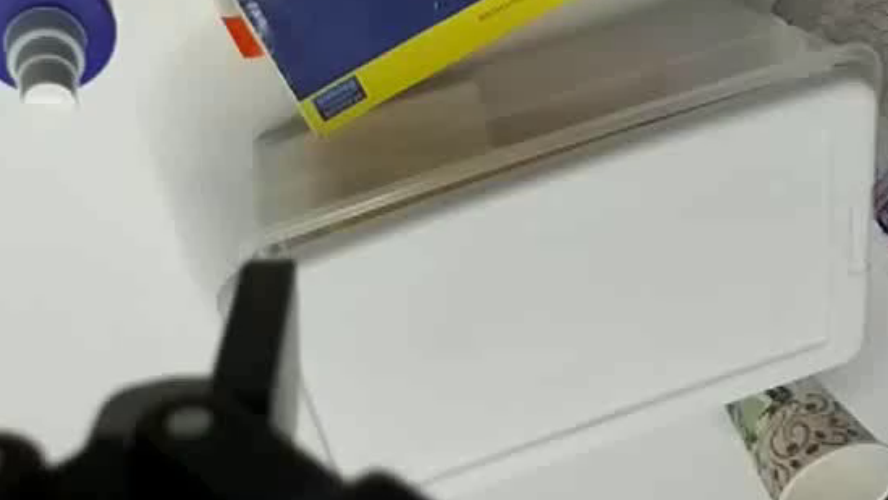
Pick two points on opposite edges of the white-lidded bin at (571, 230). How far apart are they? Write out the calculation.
Actual size ≈ 22.1 cm
Edge pixels: (530, 49), (644, 429)
Size in the image = √((644 - 530)² + (429 - 49)²) = 397 px
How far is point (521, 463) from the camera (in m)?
0.659
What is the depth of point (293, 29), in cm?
57.0
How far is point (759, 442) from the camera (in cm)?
81.4
